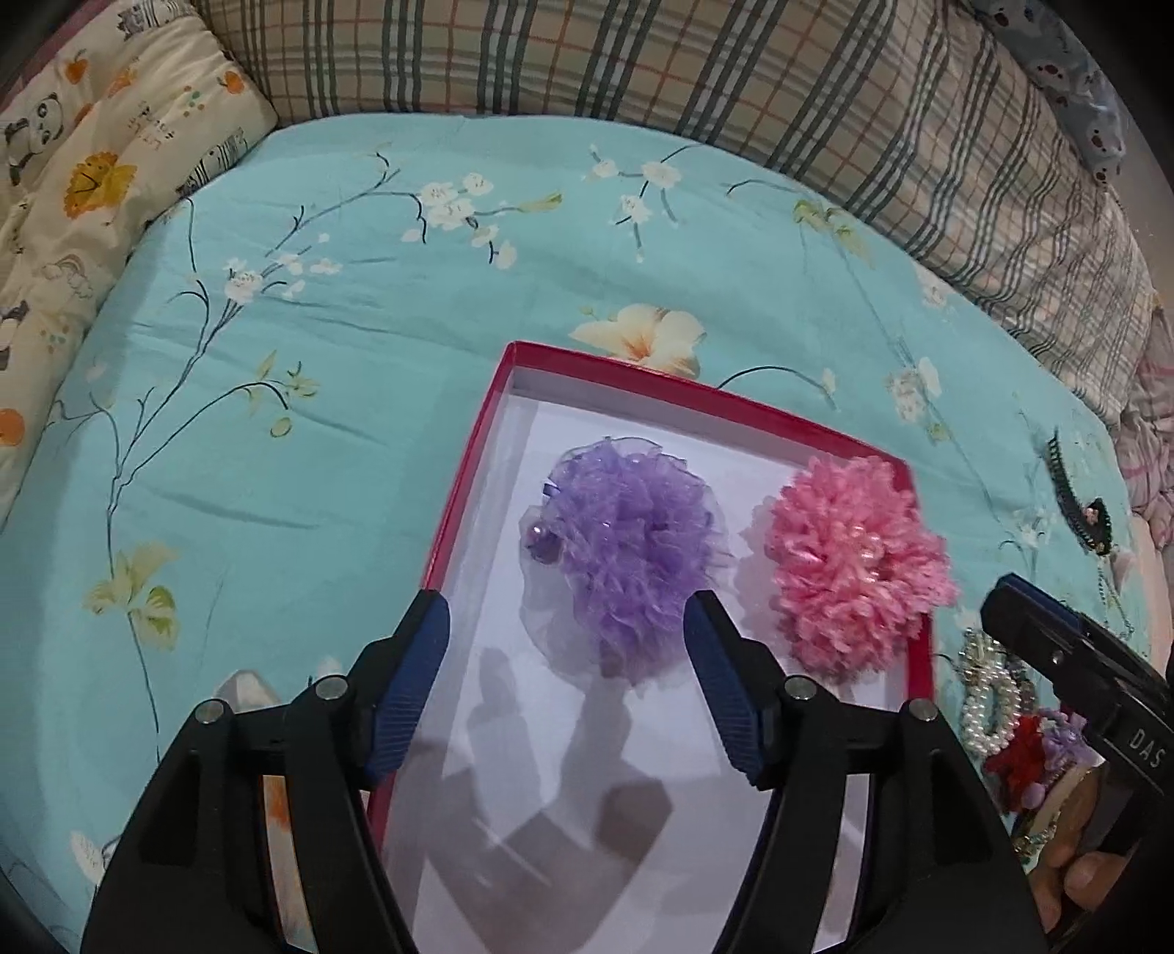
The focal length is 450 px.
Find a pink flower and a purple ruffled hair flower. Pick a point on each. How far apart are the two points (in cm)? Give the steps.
Pink flower: pixel (858, 574), depth ≈ 14.5 cm
Purple ruffled hair flower: pixel (625, 521), depth ≈ 14.3 cm
Gap across the image ≈ 9.6 cm
Depth gap = 14.5 - 14.3 = 0.2 cm
Straight-line distance = √(gap across the image² + depth gap²) = √(9.6² + 0.2²) = 9.6 cm
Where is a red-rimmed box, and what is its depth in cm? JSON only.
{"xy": [511, 710], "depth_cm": 13.9}
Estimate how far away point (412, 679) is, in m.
0.09
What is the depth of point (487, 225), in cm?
21.9
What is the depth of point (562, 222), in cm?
22.6
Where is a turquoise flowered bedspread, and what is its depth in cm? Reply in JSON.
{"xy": [234, 492], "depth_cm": 15.4}
